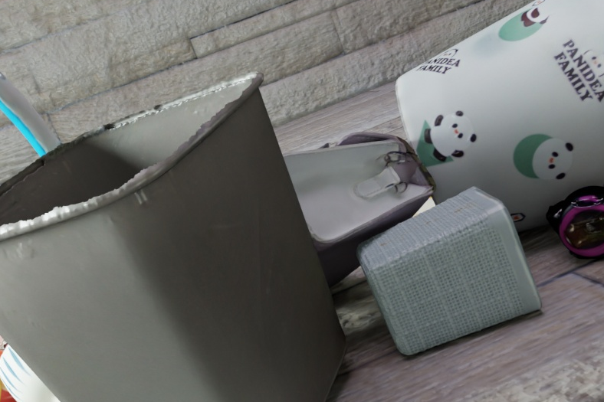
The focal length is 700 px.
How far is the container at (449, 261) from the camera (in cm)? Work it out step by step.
Endpoints: (374, 297), (520, 241)
True span ~ 12.2 cm
Span in pixels = sqrt((520 - 374)**2 + (297 - 241)**2) = 156 px
Distance from the camera = focal length * true span / span in pixels = 700 * 12.2 / 156 = 54.7 cm
